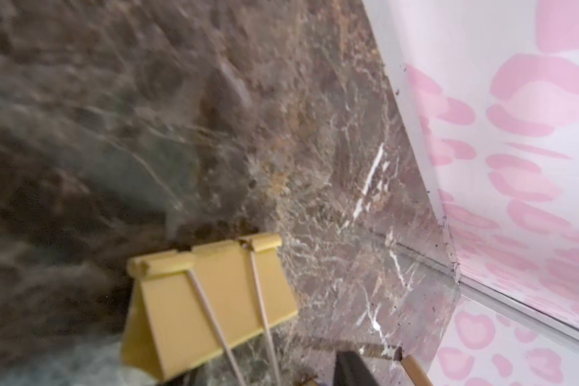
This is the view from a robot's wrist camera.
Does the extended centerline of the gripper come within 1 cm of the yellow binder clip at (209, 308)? no
